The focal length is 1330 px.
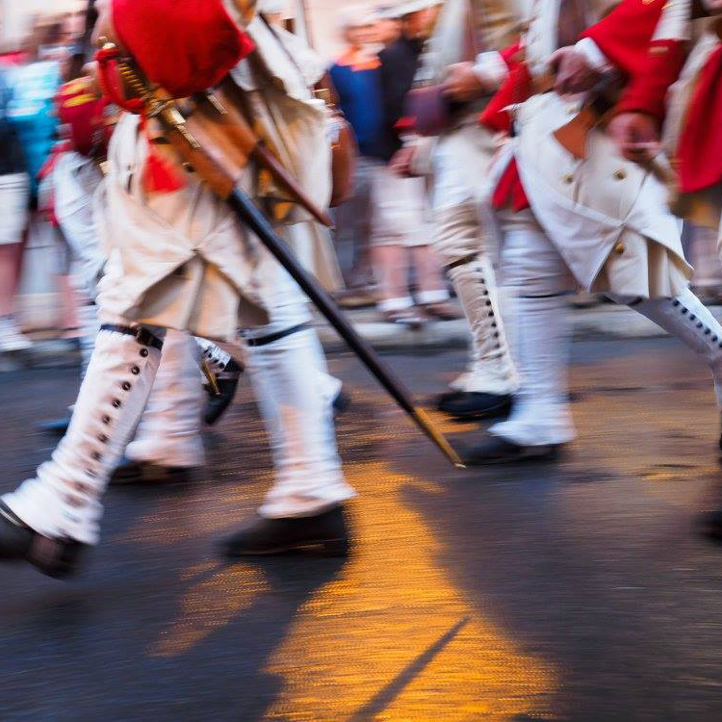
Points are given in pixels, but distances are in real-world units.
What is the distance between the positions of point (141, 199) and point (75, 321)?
15.2 feet

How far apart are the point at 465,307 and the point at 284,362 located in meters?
1.96

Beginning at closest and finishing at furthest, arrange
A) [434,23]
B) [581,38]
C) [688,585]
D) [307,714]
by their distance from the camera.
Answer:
[307,714] → [688,585] → [581,38] → [434,23]

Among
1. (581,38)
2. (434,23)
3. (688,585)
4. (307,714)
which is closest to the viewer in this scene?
(307,714)

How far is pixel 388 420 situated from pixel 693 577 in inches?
83.9

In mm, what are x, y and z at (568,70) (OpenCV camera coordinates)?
(562, -786, 3611)

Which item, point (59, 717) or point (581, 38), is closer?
point (59, 717)

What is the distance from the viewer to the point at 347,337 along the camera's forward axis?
310 cm

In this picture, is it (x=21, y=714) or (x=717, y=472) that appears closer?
(x=21, y=714)

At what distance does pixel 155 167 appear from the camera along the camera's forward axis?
298 centimetres

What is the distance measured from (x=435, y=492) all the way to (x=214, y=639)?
4.05 ft

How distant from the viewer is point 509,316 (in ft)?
15.6

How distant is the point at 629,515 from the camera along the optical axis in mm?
3447

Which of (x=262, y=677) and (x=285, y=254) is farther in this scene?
(x=285, y=254)

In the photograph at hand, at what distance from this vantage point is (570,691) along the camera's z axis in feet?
7.77

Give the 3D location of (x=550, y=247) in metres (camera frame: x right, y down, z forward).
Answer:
(0.56, -0.33, 3.95)

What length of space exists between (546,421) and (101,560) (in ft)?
4.81

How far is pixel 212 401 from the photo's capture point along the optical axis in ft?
16.0

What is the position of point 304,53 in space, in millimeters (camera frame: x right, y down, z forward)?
(-134, -731, 3168)

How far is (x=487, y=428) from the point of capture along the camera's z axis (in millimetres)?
4723

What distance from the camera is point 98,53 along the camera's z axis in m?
3.01

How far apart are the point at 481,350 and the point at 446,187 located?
621mm

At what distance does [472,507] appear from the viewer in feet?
11.8
